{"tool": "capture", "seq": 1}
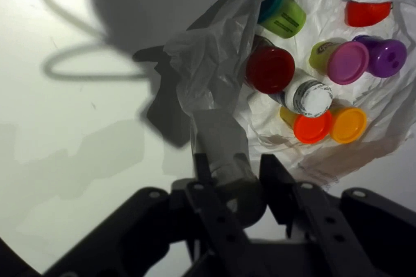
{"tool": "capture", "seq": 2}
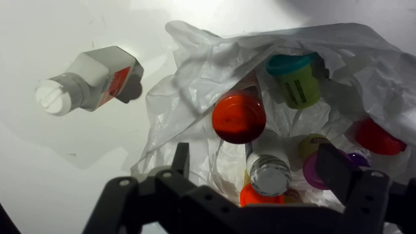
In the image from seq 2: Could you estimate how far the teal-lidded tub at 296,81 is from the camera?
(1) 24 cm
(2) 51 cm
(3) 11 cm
(1)
